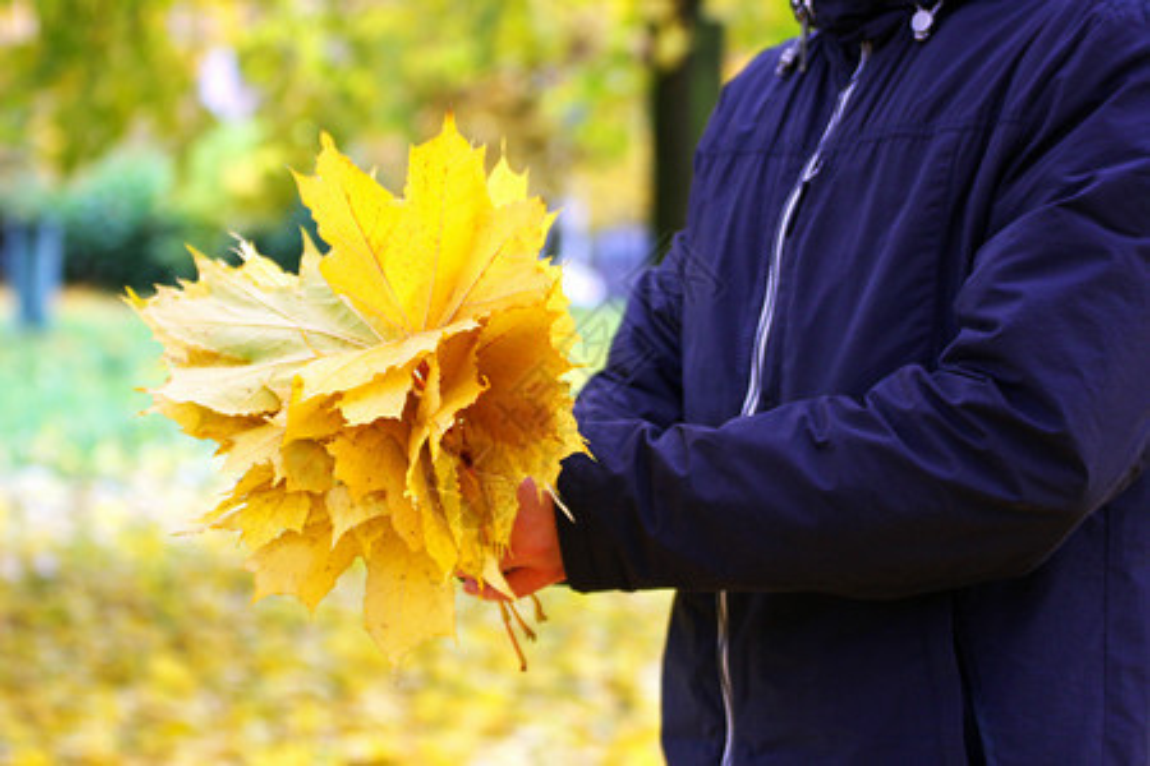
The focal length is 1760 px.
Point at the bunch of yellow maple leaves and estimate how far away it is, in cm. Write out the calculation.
Position in the image: (382, 384)
Edge pixels: (315, 603), (448, 118)
Size in pixels = sqrt((448 - 315)**2 + (603 - 118)**2) = 503 px
Physical size ~ 42.0 cm
Distance = focal length * physical size / size in pixels = 1760 * 42.0 / 503 = 147.0 cm
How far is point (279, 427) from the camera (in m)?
1.463
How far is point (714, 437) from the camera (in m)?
1.490
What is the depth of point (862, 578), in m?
1.474
